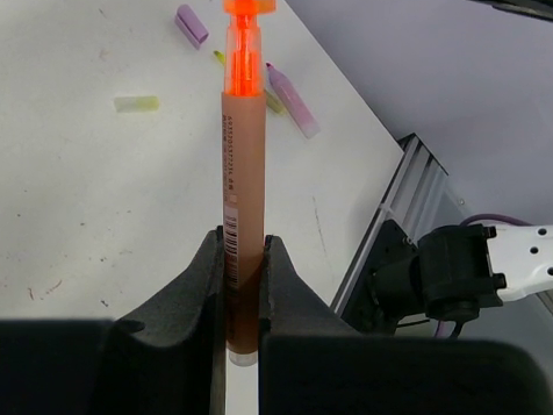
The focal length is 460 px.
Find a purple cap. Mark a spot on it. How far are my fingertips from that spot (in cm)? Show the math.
Where the fingertips would meet: pixel (250, 244), depth ≈ 14.9 cm
Purple cap: pixel (186, 19), depth ≈ 47.7 cm
Forward = object depth - fingertip depth = 47.7 - 14.9 = 32.8 cm
Right of the fingertips ≈ -8.1 cm
Down from the fingertips ≈ -19.7 cm
Total distance = √(forward² + right² + down²) = √(32.8² + (-8.1)² + (-19.7)²) = 39.1 cm
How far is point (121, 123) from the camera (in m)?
0.404
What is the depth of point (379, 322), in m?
0.503
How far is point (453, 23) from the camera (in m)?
0.589
